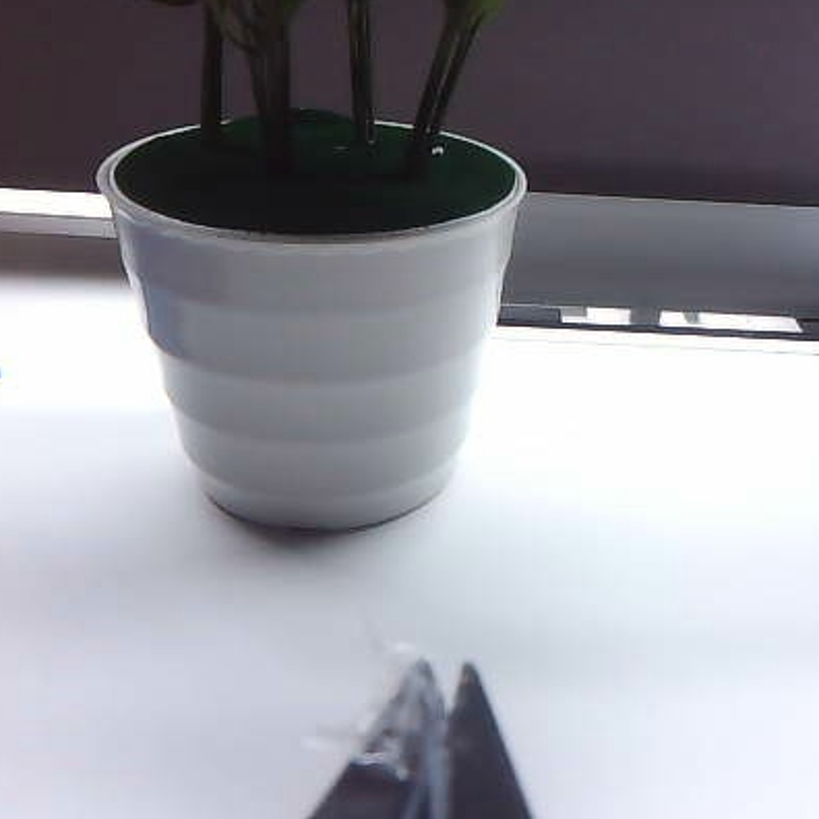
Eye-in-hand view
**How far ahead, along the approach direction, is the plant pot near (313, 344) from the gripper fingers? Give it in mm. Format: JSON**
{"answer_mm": 214}

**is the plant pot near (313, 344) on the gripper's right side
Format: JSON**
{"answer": false}

